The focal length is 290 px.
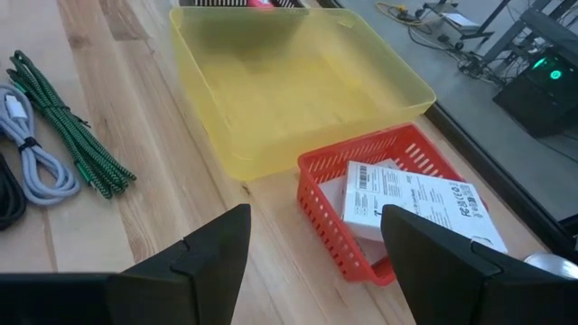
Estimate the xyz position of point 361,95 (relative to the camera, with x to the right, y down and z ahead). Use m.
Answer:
(0.101, -0.097, 0.410)

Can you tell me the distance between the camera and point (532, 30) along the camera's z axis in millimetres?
2311

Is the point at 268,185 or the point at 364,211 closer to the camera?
the point at 364,211

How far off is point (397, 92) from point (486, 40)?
325.5cm

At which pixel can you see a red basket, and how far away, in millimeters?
(343, 229), 212 millimeters

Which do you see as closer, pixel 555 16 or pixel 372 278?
pixel 372 278

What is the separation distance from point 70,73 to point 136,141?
10.7cm

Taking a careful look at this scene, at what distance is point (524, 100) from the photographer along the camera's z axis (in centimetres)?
227.8

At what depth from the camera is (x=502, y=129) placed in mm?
2192

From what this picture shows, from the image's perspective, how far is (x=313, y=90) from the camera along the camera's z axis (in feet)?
1.27

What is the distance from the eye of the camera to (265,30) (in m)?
0.36

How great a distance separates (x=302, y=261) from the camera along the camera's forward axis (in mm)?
248

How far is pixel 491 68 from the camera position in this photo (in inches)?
105.51

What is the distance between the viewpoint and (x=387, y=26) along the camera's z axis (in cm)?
266.9

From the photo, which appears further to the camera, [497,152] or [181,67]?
[497,152]

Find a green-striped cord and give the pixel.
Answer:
[73, 127]

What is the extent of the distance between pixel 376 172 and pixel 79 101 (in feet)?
0.94

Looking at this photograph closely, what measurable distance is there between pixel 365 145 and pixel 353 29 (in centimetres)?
21.2

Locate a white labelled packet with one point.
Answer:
[406, 203]

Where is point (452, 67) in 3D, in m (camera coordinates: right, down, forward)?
(1.438, -0.854, 2.560)

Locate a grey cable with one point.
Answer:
[36,162]
